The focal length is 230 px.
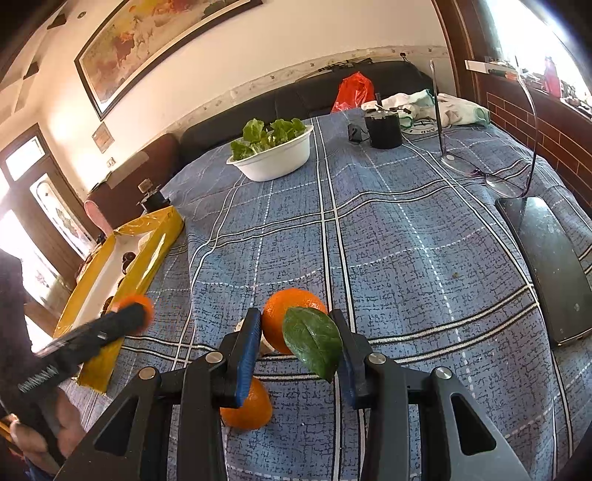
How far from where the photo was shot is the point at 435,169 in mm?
228

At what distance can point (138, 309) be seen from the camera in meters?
0.126

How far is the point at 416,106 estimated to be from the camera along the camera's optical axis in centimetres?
33.3

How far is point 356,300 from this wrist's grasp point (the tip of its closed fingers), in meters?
0.054

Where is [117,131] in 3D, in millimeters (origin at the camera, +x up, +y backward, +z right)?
(1257, -1531, -1785)

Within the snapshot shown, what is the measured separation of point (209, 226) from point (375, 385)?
0.307 m

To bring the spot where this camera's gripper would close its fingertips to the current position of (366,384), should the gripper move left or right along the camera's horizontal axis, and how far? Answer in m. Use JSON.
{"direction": "right", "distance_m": 0.025}

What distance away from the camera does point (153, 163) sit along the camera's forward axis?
4.455 feet

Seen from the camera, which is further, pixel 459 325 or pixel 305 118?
pixel 305 118

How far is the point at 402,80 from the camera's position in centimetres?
94.3

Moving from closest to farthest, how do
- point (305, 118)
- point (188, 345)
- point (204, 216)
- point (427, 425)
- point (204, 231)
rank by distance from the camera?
point (427, 425) < point (188, 345) < point (204, 231) < point (204, 216) < point (305, 118)

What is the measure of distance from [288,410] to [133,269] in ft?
0.857

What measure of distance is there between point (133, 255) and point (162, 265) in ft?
0.325

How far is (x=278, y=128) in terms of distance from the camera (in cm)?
32.7

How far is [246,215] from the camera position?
301 millimetres

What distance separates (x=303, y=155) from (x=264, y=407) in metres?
0.321

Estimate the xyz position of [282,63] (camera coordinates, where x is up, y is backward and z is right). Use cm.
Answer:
(133.4, -116.4, -6.7)

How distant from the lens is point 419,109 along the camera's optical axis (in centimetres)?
33.6

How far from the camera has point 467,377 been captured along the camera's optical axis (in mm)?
91

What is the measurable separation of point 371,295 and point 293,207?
155 millimetres

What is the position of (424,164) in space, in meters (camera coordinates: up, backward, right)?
(0.119, -0.243, 0.172)

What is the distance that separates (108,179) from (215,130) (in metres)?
0.826

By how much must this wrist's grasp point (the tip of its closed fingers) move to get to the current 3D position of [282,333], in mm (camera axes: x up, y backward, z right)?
(-2, 22, -6)

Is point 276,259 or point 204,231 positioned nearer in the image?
point 276,259

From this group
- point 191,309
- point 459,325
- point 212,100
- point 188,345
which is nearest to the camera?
point 459,325

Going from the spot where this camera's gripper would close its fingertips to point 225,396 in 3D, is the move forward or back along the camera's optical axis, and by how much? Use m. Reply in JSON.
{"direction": "back", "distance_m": 0.066}

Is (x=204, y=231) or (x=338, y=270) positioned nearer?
(x=338, y=270)
